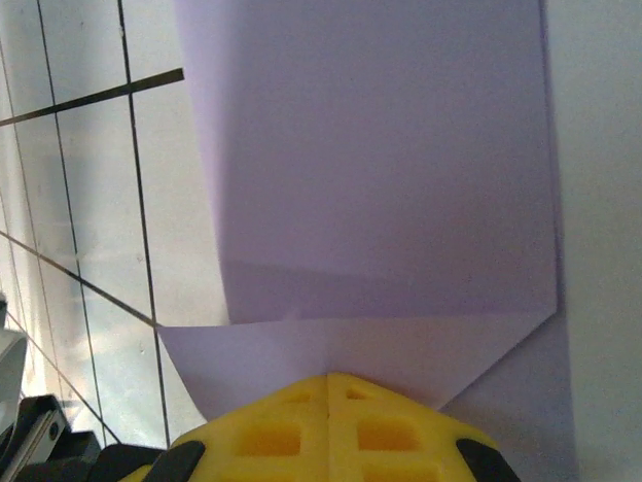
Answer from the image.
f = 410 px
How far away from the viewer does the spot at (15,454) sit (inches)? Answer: about 5.1 in
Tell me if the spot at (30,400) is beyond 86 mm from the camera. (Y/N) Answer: Y
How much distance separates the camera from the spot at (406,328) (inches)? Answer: about 3.4 in
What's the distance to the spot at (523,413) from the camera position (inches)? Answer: about 2.9 in
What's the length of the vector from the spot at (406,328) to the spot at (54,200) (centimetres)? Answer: about 25.8 cm
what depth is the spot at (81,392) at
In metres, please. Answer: about 0.294 m
